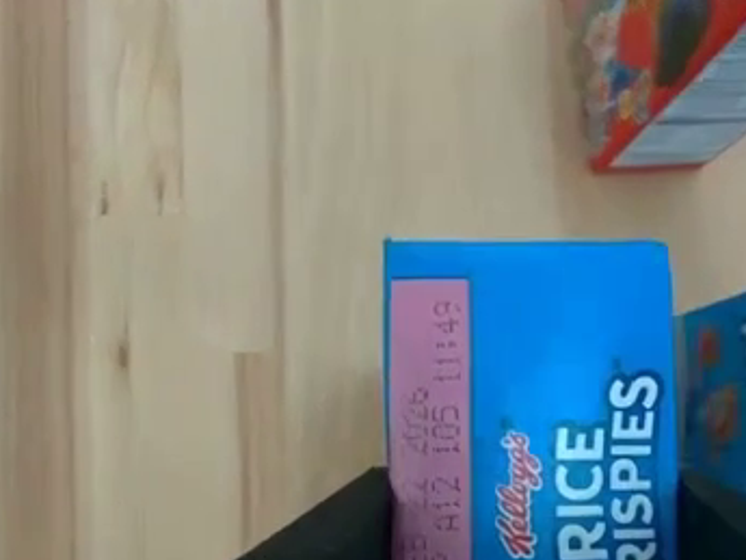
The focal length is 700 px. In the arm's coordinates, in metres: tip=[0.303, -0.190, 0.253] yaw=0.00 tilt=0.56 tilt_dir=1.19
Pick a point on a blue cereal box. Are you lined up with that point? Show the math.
Blue cereal box: pixel (530, 489)
Spot straight below the gripper: (533, 500)
Gap right in the picture: about -0.005 m
Gap up in the picture: about 0.002 m
Picture right, in the arm's axes = (cos(yaw), sin(yaw)) = (cos(0.00), sin(0.00)) = (1.000, 0.000)
Picture up, in the arm's axes = (-sin(yaw), cos(yaw)) = (0.000, 1.000)
Move = gap right * picture right + gap up * picture up = -0.005 * (1.000, 0.000) + 0.002 * (0.000, 1.000) = (-0.005, 0.002) m
Target = tip + move = (0.303, -0.190) + (-0.005, 0.002) = (0.298, -0.188) m
Distance to move = sqrt((-0.005)^2 + 0.002^2) = 0.005 m
Lined up (within 0.02 m)? 0.005 < 0.02, so yes
